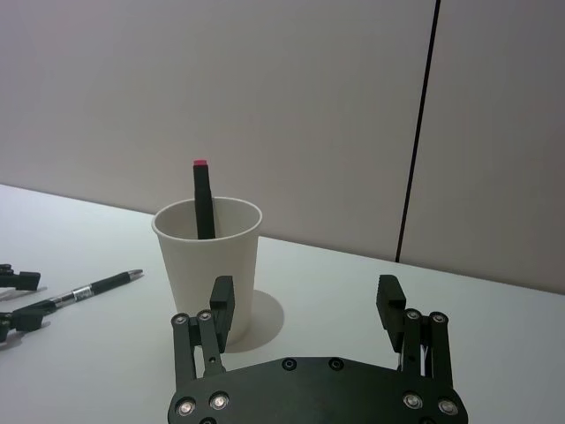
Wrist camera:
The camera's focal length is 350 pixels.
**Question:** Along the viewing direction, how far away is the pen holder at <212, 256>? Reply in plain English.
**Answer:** Maybe 25 centimetres.

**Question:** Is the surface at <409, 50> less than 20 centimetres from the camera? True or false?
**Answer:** False.

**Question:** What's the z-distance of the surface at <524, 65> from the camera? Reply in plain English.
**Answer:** The surface at <524, 65> sits about 32 centimetres away.

